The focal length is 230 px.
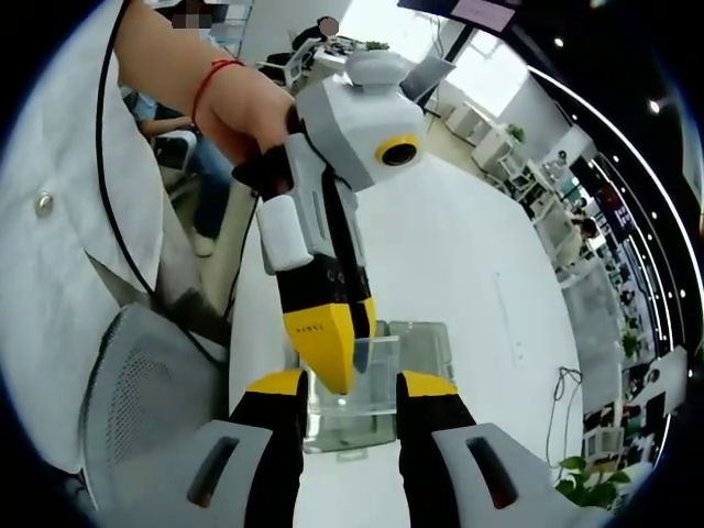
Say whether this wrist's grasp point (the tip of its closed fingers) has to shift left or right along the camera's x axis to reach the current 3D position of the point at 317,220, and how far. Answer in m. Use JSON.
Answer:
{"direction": "left", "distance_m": 0.020}

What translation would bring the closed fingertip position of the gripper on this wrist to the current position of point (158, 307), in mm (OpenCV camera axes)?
(-168, -30, 19)

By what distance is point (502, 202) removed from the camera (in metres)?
0.847

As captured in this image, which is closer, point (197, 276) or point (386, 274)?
point (197, 276)

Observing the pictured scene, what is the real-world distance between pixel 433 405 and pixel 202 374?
0.235 meters

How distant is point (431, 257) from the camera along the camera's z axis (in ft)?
1.517

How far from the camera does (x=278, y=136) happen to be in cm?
10.5

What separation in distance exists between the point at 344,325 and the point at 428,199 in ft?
1.813

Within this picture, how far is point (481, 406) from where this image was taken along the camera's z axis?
1.088 feet

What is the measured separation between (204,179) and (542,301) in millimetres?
1352

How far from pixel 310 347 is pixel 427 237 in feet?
1.453

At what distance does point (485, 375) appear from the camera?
370 millimetres

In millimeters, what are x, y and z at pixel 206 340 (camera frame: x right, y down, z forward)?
(-164, 80, 215)

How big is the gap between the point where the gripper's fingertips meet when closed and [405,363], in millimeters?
200

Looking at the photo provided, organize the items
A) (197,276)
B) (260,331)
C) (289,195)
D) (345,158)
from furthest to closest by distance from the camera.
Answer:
1. (197,276)
2. (260,331)
3. (345,158)
4. (289,195)

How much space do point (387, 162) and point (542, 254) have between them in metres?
1.090

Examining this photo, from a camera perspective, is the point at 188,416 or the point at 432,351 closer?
the point at 188,416

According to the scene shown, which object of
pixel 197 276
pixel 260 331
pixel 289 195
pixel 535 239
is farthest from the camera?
pixel 535 239

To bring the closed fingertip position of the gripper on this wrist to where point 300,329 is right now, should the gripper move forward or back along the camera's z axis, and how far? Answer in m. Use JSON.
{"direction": "back", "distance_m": 0.024}

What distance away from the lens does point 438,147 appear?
2847mm

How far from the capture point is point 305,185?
103 millimetres

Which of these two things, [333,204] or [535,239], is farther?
[535,239]

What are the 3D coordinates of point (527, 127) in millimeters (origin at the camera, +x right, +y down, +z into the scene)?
(4208, -3431, 3613)

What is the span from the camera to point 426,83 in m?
0.594

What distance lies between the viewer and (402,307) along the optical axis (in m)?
0.375

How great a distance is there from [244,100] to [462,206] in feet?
2.234

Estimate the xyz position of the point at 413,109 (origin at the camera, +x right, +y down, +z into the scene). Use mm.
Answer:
(33, -87, 102)
